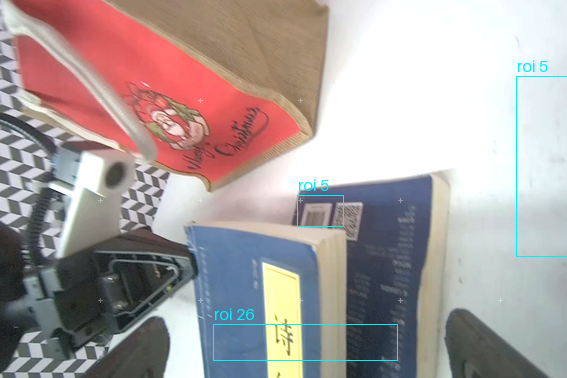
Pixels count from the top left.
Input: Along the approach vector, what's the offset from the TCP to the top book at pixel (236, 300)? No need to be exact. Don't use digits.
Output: four centimetres
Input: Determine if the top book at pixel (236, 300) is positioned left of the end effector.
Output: yes
